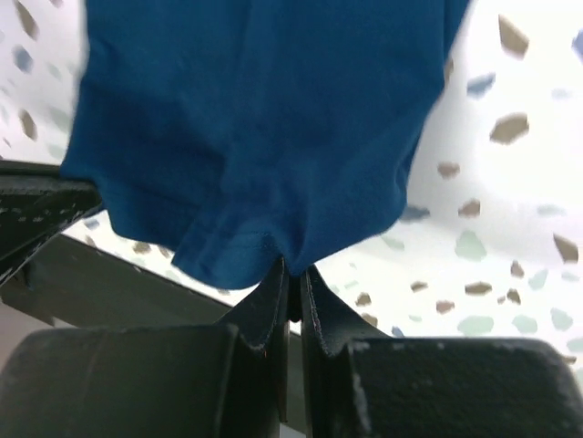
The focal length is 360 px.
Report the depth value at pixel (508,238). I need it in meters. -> 0.184 meters
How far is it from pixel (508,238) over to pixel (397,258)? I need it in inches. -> 2.3 inches
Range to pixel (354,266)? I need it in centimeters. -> 22.2 centimeters
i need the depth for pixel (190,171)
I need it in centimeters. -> 19.5 centimeters
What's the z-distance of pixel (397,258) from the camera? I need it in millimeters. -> 210 millimeters
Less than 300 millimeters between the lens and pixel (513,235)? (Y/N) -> Y
